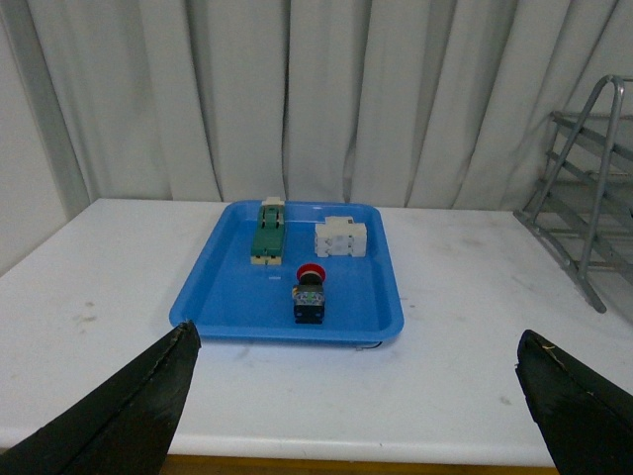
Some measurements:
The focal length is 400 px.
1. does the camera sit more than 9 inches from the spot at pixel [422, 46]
Yes
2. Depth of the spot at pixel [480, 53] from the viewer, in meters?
~0.586 meters
